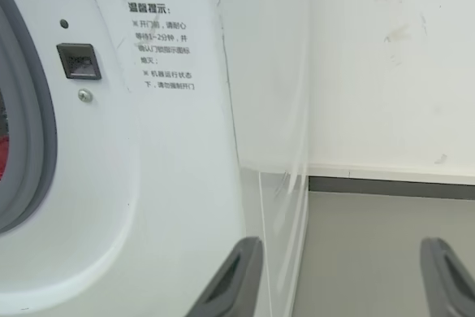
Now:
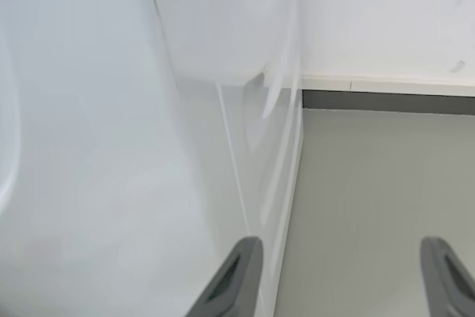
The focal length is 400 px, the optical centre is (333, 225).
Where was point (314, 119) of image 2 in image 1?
[318, 201]
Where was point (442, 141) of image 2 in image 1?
[429, 221]
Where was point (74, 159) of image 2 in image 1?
[161, 248]
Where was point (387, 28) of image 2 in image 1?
[381, 128]
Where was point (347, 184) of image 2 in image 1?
[347, 259]
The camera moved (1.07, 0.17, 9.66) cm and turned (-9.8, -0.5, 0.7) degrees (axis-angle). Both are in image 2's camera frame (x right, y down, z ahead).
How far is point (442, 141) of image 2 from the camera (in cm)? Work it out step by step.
Match in image 1: (429, 221)
Lens distortion: small
Without the rotation = (429, 221) rotated by (9.8, 0.5, -0.7) degrees = (434, 150)
Shift in y = 150 - 141 = 9 px, too small to triangulate
Depth ≈ 79.1 cm
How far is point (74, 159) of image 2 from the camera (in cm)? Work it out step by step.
Match in image 1: (161, 248)
Lens distortion: small
Without the rotation = (161, 248) rotated by (9.8, 0.5, -0.7) degrees = (164, 181)
Shift in x = 164 - 74 = 90 px
Pixels from centre = 164 - 333 = -169 px
Depth = (focal length · move right - pixels from centre · move ahead) / shift = (400 · 1.07 - (-169) · 9.66) / 90 = (428 - (-1632.54)) / 90 = 2060.54 / 90 = 22.9 cm
